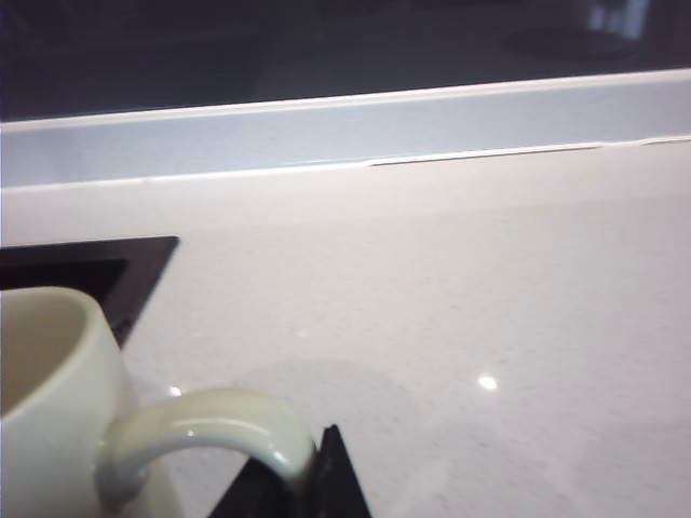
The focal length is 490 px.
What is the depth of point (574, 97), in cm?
39.1
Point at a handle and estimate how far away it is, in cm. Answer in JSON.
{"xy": [206, 426], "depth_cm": 8.5}
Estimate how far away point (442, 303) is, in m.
0.264
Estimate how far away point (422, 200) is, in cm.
36.8
